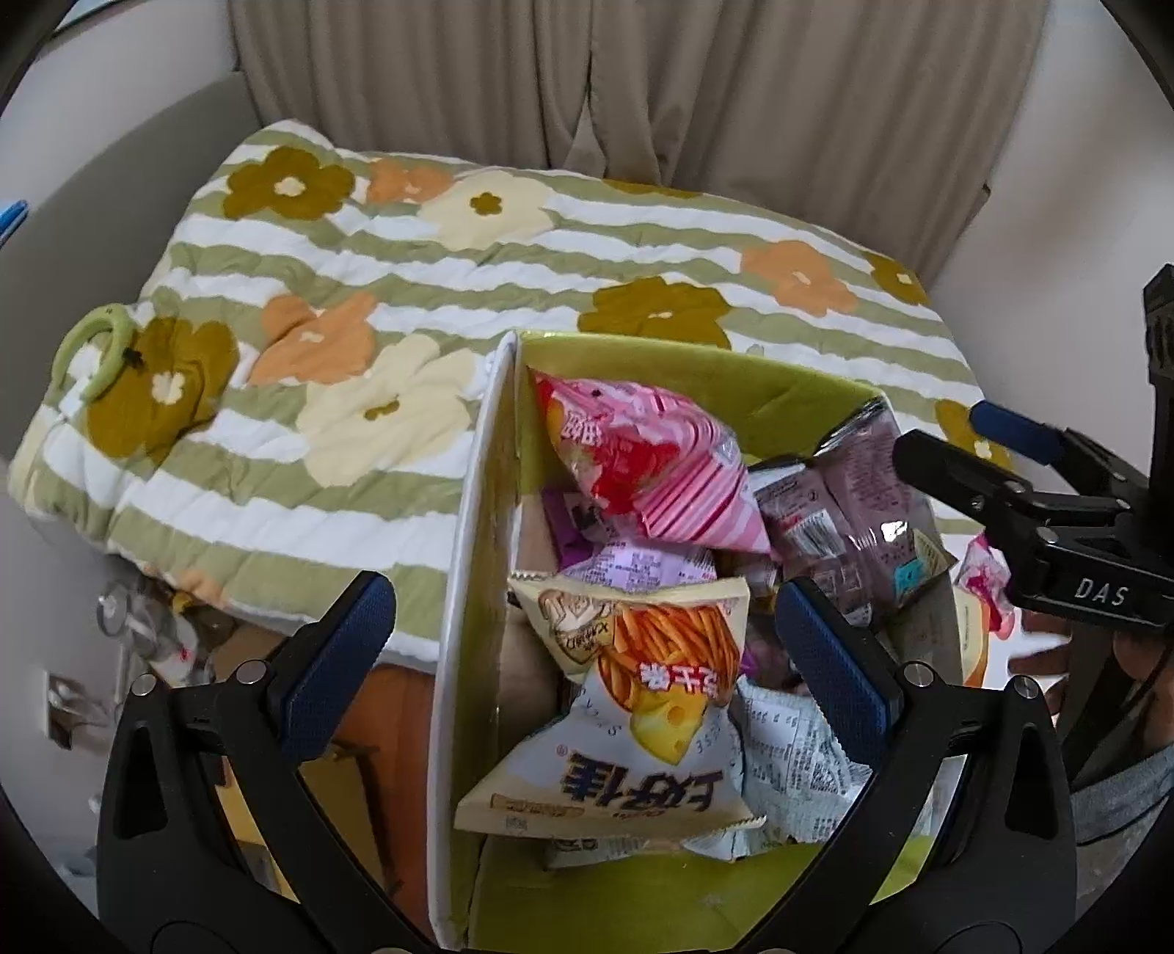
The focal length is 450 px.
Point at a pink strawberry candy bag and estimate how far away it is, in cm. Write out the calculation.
Location: (662, 468)
Edges: (641, 536), (662, 388)
Apparent size = sqrt((662 - 641)^2 + (536 - 388)^2) = 149 px
True size ≈ 7.1 cm
Depth = focal length * true size / apparent size = 450 * 7.1 / 149 = 21.4 cm
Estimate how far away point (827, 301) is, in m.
0.868
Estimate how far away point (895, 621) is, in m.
0.224
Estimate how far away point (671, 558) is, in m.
0.223
